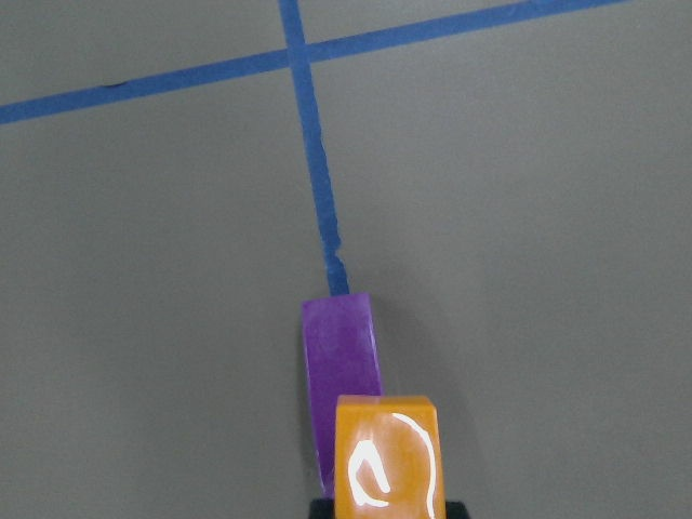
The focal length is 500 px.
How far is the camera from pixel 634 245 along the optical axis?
0.785 feet

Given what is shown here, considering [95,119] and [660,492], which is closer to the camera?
[660,492]

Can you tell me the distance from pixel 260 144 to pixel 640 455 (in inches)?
9.24

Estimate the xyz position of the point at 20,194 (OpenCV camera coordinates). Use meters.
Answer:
(-0.167, -0.033, 0.255)

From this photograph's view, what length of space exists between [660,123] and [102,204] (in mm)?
279

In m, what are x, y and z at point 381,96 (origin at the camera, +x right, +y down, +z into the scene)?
(0.017, -0.081, 0.251)

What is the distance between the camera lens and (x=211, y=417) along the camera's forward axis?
9.50 inches

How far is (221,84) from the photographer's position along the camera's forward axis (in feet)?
0.836

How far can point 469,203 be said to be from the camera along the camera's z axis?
244 millimetres

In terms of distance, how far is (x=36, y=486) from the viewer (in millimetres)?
243

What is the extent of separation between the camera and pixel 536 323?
0.238 metres

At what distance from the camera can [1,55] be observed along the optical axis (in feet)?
0.856

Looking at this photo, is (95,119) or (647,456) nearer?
(647,456)

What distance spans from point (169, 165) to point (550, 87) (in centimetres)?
19.4

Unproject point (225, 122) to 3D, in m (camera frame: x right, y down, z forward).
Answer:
(-0.062, -0.068, 0.253)

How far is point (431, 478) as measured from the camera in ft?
0.463

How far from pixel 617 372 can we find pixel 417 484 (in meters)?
0.143

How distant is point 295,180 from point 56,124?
0.128 metres

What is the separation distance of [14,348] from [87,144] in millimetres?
109

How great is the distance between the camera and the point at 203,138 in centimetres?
25.3
